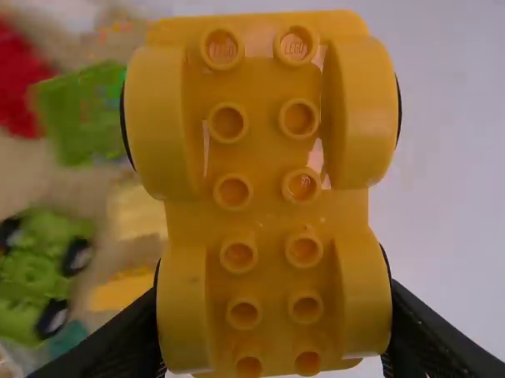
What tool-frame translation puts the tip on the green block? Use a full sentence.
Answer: In the tool frame, the green block is offset from the fingertips by 13.1 cm to the left, 1.8 cm up and 15.0 cm forward.
